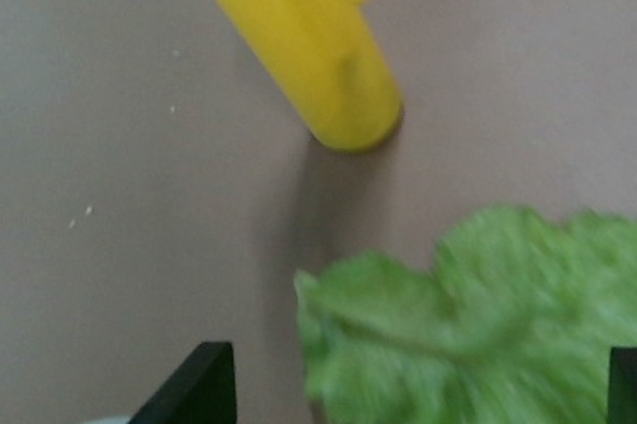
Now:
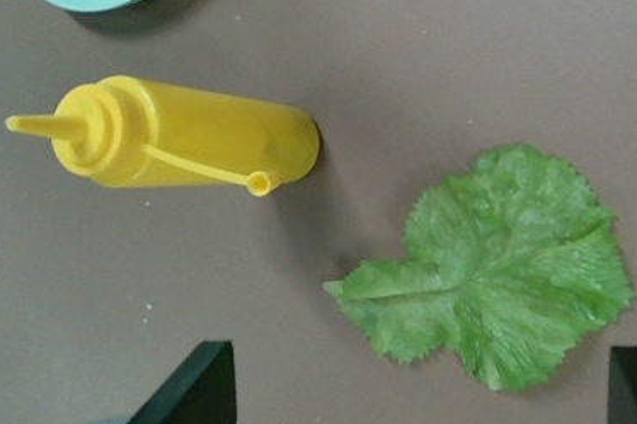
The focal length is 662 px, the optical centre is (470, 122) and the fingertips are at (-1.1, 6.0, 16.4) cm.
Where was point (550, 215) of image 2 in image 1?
out of view
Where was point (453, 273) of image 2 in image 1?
[476, 328]
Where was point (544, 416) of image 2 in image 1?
out of view
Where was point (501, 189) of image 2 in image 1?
[590, 260]
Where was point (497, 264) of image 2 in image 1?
[537, 352]
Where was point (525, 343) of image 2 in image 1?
out of view
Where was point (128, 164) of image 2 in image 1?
out of view
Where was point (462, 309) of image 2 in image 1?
[453, 392]
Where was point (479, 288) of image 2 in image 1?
[495, 372]
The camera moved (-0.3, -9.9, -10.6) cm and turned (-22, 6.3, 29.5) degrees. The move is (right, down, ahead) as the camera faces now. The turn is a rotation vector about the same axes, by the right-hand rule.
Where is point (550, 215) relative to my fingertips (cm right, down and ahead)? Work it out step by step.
In image 1: out of view, so can't triangulate
Depth by eye ≈ 34.6 cm
Right of the camera = (x - centre x) × depth / focal length = (550 - 470) × 34.6 / 662 = 4.2 cm
Down from the camera = (y - centre y) × depth / focal length = (215 - 122) × 34.6 / 662 = 4.9 cm
From the fingertips = (right, down, depth) - fingertips = (4.2, 4.9, 34.6) - (-1.1, 6.0, 16.4) = (5.3, -1.1, 18.2) cm
Between the fingers? no
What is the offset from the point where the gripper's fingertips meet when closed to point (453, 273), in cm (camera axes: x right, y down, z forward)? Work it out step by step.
In image 1: (476, 328)
Lens distortion: small
Corrected for the turn = (476, 328) rotated by (22, -6.3, -29.5) degrees = (440, 68)
Shift in y = 68 - 273 = -205 px
Pixels from centre = 68 - 122 = -54 px
Depth = (focal length × move down - pixels from centre × move ahead) / shift = (662 × (-9.9) - (-54) × (-10.6)) / (-205) = (-6553.8 - 572.4) / (-205) = -7126.2 / (-205) = 34.8 cm
Right of the camera = (x - centre x) × depth / focal length = (453 - 470) × 34.8 / 662 = -0.9 cm
Down from the camera = (y - centre y) × depth / focal length = (273 - 122) × 34.8 / 662 = 7.9 cm
From the fingertips = (right, down, depth) - fingertips = (-0.9, 7.9, 34.8) - (-1.1, 6.0, 16.4) = (0.2, 1.9, 18.4) cm
Between the fingers? no
